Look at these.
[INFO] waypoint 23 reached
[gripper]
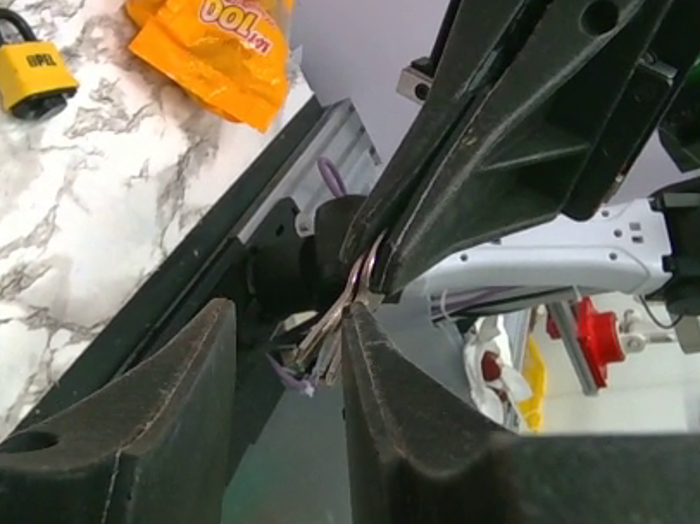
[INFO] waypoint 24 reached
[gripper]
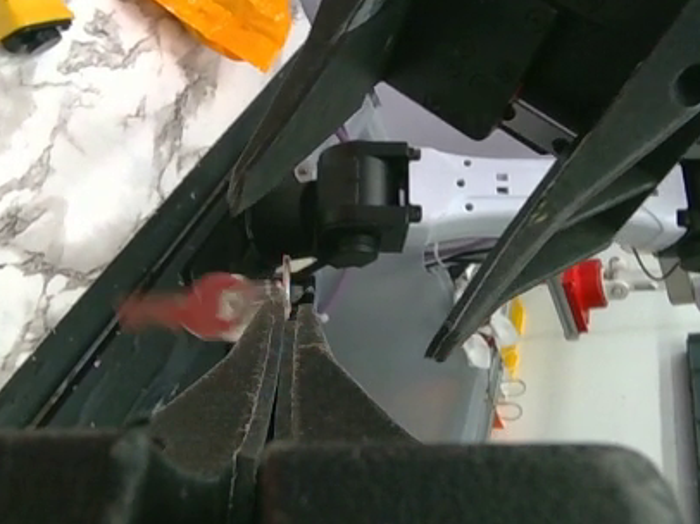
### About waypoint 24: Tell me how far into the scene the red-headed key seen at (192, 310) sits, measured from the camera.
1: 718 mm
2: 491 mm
2

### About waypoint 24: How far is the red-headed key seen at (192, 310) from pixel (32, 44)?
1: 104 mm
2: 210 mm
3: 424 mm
2

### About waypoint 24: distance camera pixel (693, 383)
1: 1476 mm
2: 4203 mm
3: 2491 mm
3

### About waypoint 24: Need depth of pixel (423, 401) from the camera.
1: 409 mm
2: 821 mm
2

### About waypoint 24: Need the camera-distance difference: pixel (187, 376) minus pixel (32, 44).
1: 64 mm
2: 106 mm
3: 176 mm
2

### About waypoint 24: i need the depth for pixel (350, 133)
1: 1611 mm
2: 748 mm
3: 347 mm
2

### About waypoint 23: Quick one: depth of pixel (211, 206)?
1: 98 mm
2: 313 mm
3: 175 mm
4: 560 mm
4

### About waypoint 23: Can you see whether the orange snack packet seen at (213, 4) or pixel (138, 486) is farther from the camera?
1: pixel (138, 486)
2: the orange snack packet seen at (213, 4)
2

